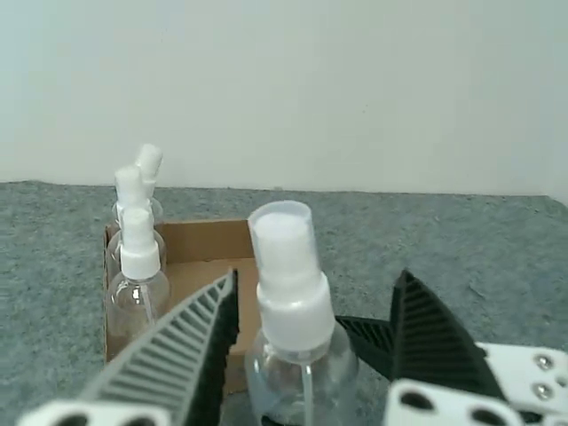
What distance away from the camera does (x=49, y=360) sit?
0.31 meters

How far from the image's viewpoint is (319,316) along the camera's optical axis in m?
0.13

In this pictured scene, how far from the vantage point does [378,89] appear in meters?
0.55

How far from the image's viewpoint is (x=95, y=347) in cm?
32.5

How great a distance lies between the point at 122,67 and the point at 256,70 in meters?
0.15

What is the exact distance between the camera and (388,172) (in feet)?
2.08

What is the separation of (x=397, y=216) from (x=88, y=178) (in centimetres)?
43.0

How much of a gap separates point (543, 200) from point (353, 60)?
0.50 meters

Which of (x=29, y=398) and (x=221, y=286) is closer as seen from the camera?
(x=221, y=286)

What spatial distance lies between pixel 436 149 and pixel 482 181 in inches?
5.29

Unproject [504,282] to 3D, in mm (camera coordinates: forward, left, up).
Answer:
(518, -286, -87)

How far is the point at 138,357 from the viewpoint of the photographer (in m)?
0.09

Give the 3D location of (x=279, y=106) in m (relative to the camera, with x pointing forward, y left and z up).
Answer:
(0.521, 0.005, 0.142)

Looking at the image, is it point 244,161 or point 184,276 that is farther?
point 244,161

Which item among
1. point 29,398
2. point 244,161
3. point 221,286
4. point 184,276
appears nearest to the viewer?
point 221,286

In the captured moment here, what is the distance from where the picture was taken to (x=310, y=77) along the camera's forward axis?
20.06 inches

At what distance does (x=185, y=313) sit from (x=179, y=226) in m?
0.29

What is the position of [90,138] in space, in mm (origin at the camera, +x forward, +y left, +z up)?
(482, 230, 93)

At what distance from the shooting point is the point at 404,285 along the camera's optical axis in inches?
4.59

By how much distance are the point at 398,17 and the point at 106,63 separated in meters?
0.35

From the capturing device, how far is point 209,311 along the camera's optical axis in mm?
106

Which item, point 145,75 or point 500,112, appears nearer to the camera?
point 145,75

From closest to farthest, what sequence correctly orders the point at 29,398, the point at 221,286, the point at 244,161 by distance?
the point at 221,286, the point at 29,398, the point at 244,161
